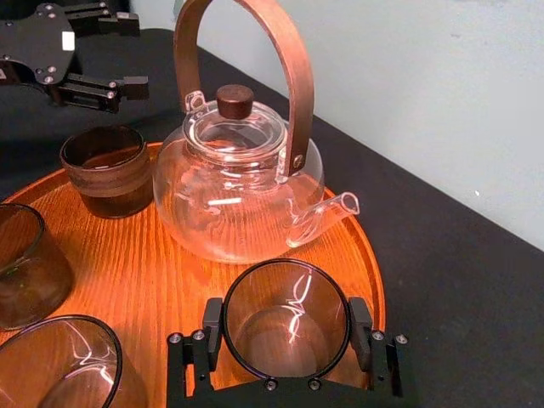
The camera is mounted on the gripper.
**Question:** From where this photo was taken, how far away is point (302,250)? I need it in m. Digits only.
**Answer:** 0.292

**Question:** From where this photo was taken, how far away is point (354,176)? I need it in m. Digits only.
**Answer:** 0.379

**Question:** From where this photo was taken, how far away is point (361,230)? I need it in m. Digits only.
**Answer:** 0.292

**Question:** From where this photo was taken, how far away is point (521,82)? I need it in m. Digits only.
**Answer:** 0.272

